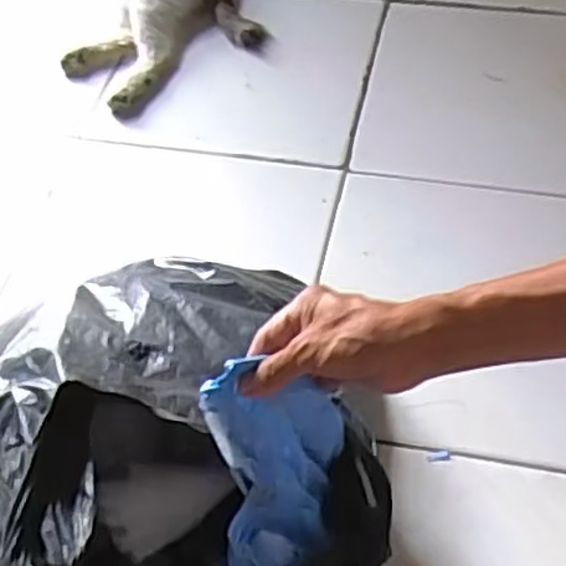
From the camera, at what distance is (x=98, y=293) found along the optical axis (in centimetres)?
62.2

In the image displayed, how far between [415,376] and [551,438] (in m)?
0.28

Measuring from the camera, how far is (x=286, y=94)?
3.080 feet

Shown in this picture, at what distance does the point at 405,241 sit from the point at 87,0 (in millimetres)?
525

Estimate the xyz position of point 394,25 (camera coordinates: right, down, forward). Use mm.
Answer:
(137, -313, 983)

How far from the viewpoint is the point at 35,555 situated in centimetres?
45.5

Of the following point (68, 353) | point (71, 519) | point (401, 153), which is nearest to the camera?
point (71, 519)

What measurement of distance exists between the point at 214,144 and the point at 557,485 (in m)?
0.51

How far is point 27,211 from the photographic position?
88.3 centimetres

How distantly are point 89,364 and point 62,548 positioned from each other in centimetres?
12.4

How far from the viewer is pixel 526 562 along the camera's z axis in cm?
61.7

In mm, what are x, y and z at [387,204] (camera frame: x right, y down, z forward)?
(113, -83, 851)

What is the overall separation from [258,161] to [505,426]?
39.7cm

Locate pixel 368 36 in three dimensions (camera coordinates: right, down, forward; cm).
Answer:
(10.4, -29.7, 97.4)

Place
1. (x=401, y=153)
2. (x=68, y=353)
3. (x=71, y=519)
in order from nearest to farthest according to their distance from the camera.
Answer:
(x=71, y=519) → (x=68, y=353) → (x=401, y=153)

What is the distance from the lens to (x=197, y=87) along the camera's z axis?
940mm

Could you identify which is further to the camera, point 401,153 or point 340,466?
point 401,153

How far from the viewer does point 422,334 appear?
0.45 m

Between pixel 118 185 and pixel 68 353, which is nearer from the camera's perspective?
pixel 68 353

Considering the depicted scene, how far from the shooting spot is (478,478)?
662 millimetres

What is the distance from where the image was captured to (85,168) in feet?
2.99

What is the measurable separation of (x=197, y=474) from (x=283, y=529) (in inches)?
2.84
